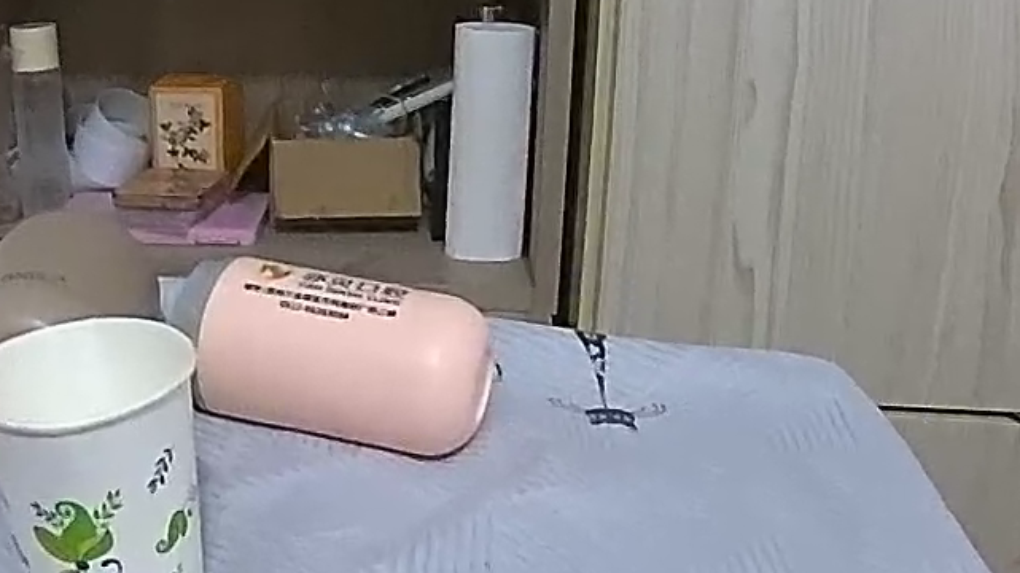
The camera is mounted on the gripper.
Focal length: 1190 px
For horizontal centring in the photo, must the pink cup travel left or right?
Right.
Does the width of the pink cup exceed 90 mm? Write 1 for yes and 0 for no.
0
